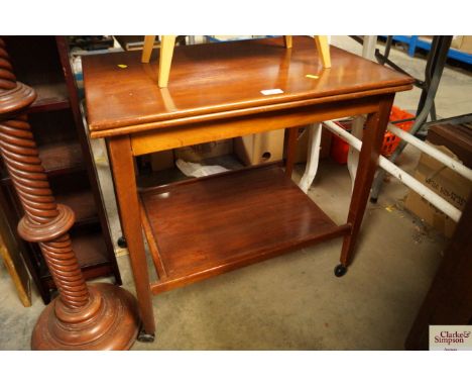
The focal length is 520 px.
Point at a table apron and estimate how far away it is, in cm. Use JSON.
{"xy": [247, 125], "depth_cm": 115.2}
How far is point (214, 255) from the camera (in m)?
1.361
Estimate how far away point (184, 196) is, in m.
1.561
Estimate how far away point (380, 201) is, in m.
1.902
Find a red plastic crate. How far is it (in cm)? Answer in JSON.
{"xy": [387, 139], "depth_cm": 198.2}
